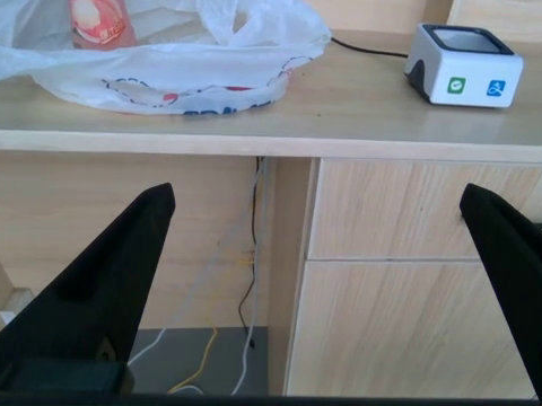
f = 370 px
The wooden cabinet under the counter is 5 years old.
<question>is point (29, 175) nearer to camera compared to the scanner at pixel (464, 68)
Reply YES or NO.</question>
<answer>NO.</answer>
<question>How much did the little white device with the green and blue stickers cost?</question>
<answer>Can't tell from the photo.</answer>
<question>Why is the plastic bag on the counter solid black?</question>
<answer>The plastic bag isn't black; it's whitish and see-through with some red and blue printing.</answer>
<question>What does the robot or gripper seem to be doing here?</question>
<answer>Its open gripper is facing a checkout-style counter, perhaps about to pick something up, but the exact task isn't clear.</answer>
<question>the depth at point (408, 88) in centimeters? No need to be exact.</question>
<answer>44 cm.</answer>
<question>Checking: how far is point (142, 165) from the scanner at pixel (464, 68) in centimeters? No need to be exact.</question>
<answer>69 cm.</answer>
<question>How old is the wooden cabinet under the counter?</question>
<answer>The wooden cabinet is 5 years old.</answer>
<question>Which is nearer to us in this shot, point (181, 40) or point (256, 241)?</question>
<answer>Point (181, 40).</answer>
